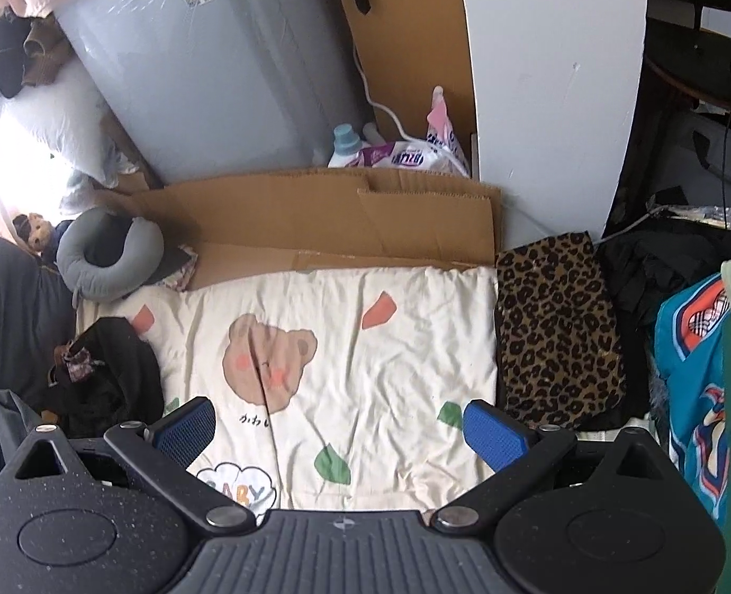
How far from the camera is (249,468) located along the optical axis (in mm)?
610

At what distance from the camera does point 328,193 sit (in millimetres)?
695

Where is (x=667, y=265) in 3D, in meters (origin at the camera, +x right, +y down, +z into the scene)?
(0.479, -0.055, 0.493)

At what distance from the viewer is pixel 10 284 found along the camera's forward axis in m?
0.640

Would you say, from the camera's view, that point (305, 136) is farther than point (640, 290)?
Yes

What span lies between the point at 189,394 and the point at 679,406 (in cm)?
84.9

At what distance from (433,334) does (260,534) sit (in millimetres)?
631

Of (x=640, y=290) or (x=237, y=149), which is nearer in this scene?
(x=640, y=290)

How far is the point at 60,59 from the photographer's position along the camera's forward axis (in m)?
0.526

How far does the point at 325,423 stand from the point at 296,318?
214 mm

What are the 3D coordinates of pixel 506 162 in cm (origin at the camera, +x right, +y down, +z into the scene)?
(21.2, -20.2, 54.7)

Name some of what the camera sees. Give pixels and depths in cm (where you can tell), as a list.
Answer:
- white wall [551, 77]: 41.2 cm
- black garment [112, 379]: 66.6 cm
- grey appliance [223, 61]: 55.5 cm
- teal printed garment [694, 374]
- folded leopard-print garment [557, 326]: 55.1 cm
- cream bear-print blanket [393, 374]: 64.9 cm

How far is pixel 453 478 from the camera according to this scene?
0.534 meters

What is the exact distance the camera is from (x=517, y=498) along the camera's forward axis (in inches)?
2.44

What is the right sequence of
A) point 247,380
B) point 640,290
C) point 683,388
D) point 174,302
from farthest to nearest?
1. point 174,302
2. point 247,380
3. point 640,290
4. point 683,388

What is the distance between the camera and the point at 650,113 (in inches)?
20.84

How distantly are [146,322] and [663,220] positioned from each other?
43.33 inches

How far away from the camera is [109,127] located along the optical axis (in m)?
0.691
